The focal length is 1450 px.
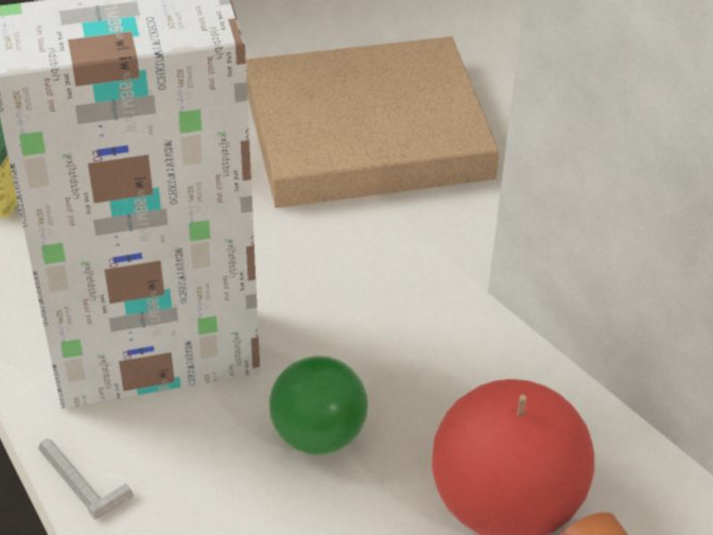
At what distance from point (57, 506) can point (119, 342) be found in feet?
0.231

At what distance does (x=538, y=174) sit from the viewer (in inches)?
23.60

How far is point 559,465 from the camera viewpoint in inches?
21.44

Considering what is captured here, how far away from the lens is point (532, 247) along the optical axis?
2.061 ft

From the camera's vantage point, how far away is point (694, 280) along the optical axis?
0.554 metres

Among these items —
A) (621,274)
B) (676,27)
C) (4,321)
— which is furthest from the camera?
(4,321)

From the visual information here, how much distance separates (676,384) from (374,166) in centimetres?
19.0

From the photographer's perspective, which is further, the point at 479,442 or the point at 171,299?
the point at 171,299

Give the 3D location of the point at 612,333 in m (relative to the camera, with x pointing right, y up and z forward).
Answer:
(0.108, -0.028, 0.612)

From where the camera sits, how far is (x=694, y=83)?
0.503 meters

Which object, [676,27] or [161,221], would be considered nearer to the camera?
[676,27]

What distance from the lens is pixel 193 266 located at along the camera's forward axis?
1.901 ft

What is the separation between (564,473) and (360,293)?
0.162 m

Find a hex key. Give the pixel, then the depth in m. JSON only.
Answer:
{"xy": [81, 484], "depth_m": 0.590}

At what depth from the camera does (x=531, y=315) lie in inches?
25.77

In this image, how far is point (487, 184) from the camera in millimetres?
724

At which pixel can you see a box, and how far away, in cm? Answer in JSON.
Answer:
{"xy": [132, 188], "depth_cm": 54.2}

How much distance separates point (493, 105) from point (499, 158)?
0.136 feet

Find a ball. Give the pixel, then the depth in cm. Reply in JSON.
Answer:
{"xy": [318, 404], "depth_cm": 58.1}

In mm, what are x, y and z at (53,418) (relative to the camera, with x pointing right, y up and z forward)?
(-128, -64, 620)
